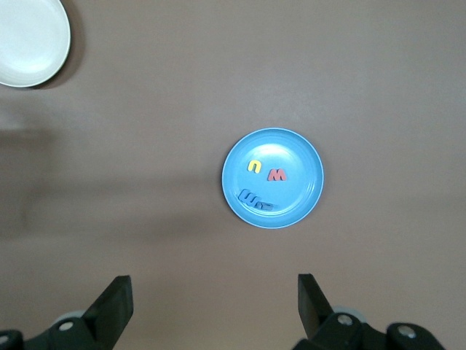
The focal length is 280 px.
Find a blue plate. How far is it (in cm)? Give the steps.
Location: (272, 175)
Opposite edges: (222, 178), (323, 178)
Size in pixels = 323 - 222 = 101 px
True size ~ 19.7 cm
Depth = focal length * true size / size in pixels = 280 * 19.7 / 101 = 54.6 cm
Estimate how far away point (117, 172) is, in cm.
56.4
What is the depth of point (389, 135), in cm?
55.9
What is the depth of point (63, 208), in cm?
57.3
